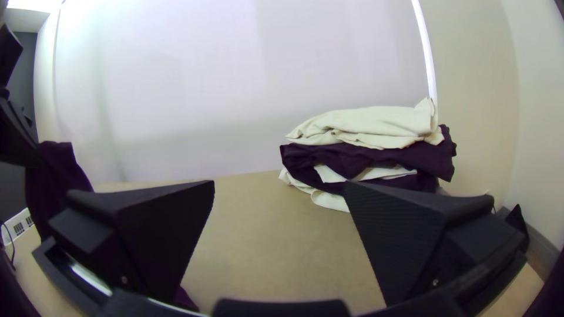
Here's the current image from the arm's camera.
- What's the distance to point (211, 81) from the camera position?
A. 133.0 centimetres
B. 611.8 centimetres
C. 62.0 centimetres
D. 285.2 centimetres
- C. 62.0 centimetres
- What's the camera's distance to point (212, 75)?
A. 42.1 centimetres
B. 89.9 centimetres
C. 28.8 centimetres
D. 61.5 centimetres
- D. 61.5 centimetres
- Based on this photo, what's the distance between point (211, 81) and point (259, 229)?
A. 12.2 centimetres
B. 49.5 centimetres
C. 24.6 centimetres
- B. 49.5 centimetres
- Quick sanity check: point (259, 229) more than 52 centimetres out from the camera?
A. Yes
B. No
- B. No
